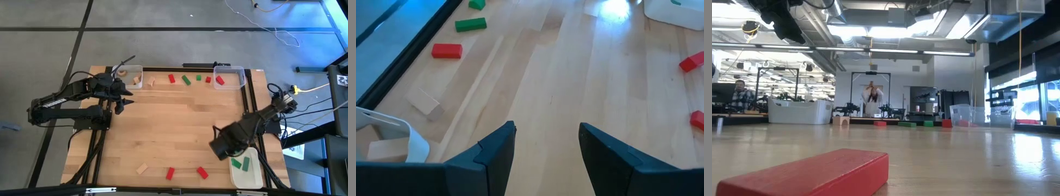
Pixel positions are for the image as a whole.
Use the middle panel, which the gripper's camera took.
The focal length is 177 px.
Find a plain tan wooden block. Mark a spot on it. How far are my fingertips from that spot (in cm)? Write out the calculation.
Where the fingertips would meet: pixel (547, 131), depth ≈ 11.0 cm
Plain tan wooden block: pixel (425, 102), depth ≈ 31.4 cm
Ahead = object depth - fingertip depth = 31.4 - 11.0 = 20.4 cm
Right of the fingertips ≈ -20.1 cm
Down from the fingertips ≈ -1.6 cm
Distance = √(ahead² + right² + down²) = √(20.4² + (-20.1)² + (-1.6)²) = 28.7 cm
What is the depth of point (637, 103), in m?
0.388
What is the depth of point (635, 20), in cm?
53.2
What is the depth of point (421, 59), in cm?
39.2
